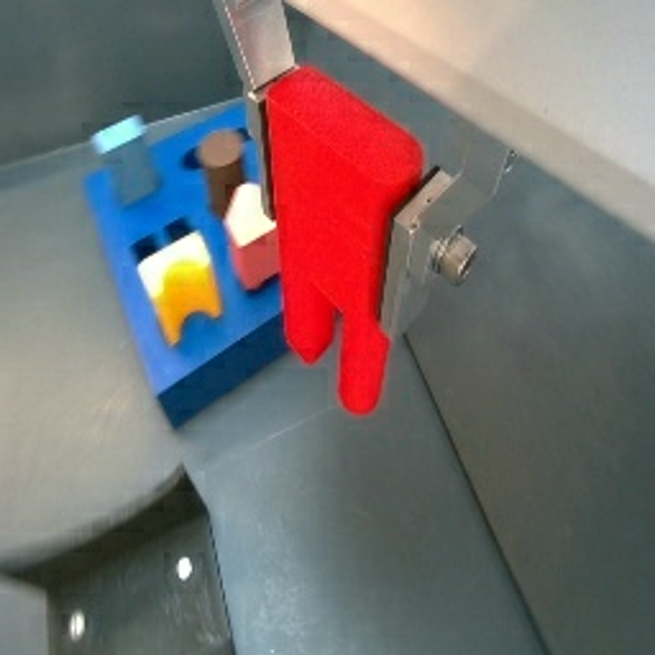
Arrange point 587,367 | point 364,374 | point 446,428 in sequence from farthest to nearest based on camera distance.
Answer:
point 446,428, point 587,367, point 364,374

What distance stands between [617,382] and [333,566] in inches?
8.76

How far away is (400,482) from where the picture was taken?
1.096ft

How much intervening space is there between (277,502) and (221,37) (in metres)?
0.45

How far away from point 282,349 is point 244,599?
16.3 cm

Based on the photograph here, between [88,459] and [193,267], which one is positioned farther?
[88,459]

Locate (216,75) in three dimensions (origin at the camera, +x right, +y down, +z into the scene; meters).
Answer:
(-0.142, -0.259, 0.543)

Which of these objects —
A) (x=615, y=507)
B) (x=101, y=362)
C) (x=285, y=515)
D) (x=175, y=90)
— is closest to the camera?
(x=615, y=507)

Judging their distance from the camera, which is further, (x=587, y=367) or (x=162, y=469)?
(x=162, y=469)

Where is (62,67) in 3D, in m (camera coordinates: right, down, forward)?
(-0.308, -0.233, 0.473)

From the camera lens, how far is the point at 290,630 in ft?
0.94

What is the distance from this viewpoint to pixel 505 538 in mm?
303

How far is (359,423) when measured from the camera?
35.5 cm

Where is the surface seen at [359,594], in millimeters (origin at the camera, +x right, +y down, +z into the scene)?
(30, 151, 298)

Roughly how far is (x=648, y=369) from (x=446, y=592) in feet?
0.59

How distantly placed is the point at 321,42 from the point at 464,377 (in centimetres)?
38.8

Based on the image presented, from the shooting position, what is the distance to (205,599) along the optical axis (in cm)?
28.9

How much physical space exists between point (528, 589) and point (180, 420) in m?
0.29

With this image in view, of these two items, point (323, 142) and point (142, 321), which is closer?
point (323, 142)

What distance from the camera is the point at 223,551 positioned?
0.31 m

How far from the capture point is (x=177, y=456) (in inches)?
13.49

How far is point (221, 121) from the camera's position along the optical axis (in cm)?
46.1

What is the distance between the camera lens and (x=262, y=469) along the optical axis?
338mm
